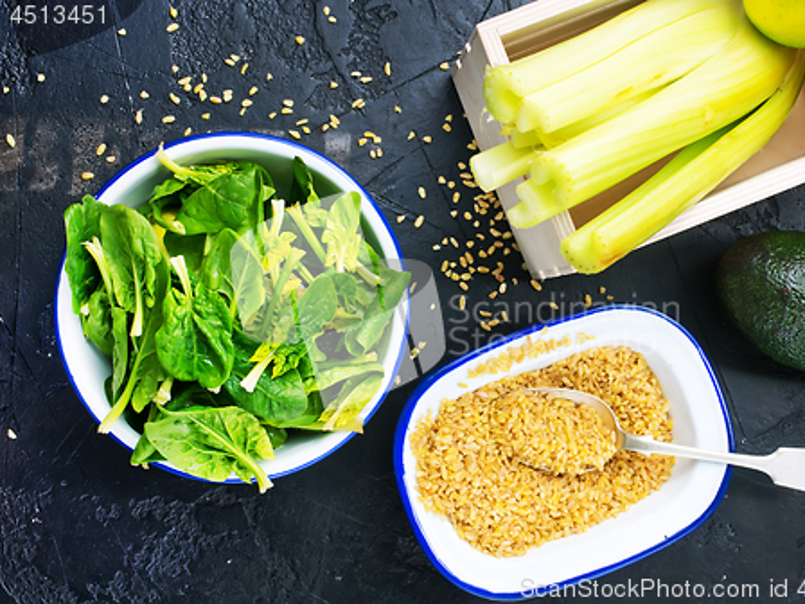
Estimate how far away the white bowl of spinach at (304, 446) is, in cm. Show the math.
Edge pixels: (53, 305), (408, 305)
Physical size: about 17.3 cm
Size in pixels = 408 - 53 = 355 px
Focal length: about 1390 px
Distance = focal length * physical size / size in pixels = 1390 * 17.3 / 355 = 67.7 cm
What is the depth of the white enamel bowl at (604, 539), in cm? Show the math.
Edge pixels: (403, 506), (726, 399)
Physical size: about 18.1 cm
Size in pixels = sqrt((726 - 403)^2 + (506 - 399)^2) = 340 px
Distance = focal length * physical size / size in pixels = 1390 * 18.1 / 340 = 74.0 cm
